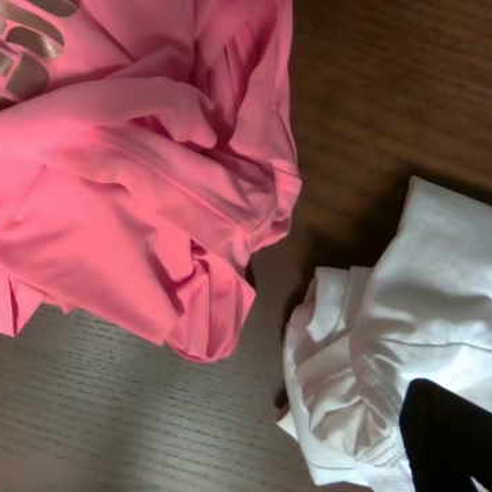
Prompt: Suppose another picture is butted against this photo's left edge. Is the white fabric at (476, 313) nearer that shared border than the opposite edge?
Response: no

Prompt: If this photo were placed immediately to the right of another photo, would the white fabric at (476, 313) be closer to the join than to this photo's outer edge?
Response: no

